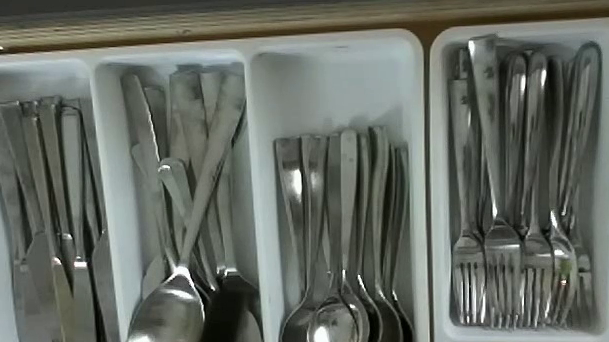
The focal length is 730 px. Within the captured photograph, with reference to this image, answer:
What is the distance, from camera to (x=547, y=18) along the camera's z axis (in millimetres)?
502

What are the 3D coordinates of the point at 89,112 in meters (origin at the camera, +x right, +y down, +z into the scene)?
(-0.170, -0.045, 0.587)

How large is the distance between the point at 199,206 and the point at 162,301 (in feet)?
0.271

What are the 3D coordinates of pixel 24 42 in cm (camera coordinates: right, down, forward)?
(-20.3, -9.2, 54.5)

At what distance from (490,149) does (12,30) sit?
1.122 feet

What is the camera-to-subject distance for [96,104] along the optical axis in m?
0.556

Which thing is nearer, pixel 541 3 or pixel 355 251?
pixel 541 3

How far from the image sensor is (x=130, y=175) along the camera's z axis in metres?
0.586

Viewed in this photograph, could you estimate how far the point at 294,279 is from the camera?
0.577 meters

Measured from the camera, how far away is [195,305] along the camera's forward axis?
0.575 m

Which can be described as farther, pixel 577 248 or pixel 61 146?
pixel 61 146

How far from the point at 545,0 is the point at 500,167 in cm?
12.4

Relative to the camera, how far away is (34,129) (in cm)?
59.7

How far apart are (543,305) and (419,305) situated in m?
0.094

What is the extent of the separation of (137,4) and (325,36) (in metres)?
0.128

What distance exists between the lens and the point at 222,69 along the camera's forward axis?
1.888 feet

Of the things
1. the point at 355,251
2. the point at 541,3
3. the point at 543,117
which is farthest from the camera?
the point at 355,251

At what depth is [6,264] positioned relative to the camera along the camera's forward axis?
612 mm

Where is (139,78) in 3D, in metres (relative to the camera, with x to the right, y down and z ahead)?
(-0.129, -0.072, 0.586)

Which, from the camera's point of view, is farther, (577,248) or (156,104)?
(156,104)

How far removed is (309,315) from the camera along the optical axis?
0.570 m

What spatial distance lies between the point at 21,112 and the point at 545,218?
417 millimetres

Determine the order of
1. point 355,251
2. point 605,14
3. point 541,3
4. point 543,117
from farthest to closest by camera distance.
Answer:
point 355,251, point 543,117, point 605,14, point 541,3
